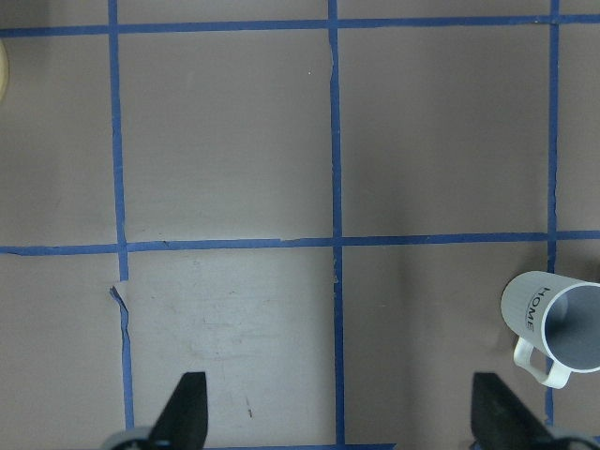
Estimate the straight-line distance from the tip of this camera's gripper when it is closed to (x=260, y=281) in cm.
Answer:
33.1

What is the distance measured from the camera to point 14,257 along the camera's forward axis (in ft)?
1.581

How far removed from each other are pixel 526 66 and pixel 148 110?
416 millimetres

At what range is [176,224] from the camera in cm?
48.2

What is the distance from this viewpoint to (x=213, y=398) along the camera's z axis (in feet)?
1.617

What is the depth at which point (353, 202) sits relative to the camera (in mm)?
482

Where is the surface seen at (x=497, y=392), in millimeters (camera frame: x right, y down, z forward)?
(58, 49, 129)

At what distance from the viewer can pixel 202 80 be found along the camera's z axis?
47.3 centimetres

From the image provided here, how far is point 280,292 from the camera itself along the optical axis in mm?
487

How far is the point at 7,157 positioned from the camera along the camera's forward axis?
0.476m

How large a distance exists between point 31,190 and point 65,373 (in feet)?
0.683

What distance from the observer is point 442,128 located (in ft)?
1.568

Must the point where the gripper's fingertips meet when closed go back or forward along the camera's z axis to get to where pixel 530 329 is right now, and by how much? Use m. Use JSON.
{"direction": "forward", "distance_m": 0.254}

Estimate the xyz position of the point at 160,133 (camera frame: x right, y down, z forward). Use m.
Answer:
(-0.155, -0.102, 0.476)

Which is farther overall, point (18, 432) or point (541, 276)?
point (18, 432)

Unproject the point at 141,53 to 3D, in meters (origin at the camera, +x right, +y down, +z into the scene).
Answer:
(-0.175, -0.188, 0.471)

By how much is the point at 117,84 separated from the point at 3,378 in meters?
0.355

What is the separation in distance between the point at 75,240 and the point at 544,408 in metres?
0.563

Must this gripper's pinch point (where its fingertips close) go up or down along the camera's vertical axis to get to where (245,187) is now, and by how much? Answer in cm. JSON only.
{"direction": "up", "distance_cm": 10.1}

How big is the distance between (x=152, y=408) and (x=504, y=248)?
436 mm

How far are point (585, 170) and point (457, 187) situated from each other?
0.145 meters

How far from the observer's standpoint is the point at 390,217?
1.584ft

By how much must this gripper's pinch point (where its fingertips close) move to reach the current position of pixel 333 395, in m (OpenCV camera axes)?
(0.022, 0.134, 0.333)
